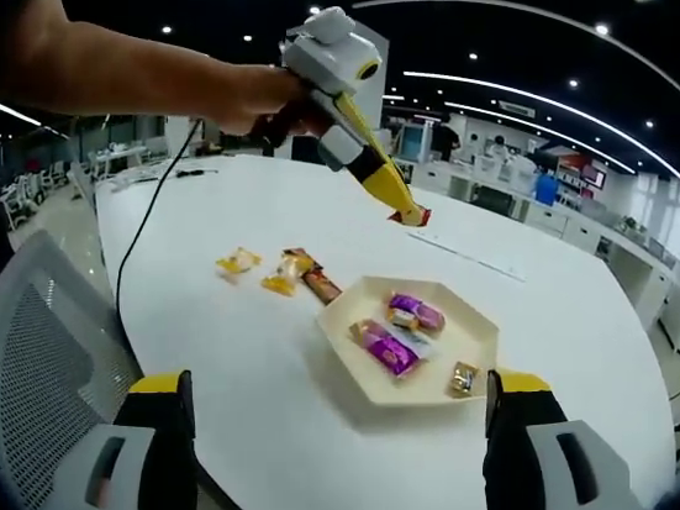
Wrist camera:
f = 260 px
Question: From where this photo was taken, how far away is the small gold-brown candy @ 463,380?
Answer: 22.4 centimetres.

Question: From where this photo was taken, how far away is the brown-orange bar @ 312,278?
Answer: 37.2 centimetres.

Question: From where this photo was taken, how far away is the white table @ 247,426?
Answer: 17.4 centimetres.

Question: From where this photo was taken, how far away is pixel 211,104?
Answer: 18.5 centimetres.

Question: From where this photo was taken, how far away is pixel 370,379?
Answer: 23.1 centimetres.

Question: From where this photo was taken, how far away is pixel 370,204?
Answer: 81.8 centimetres.

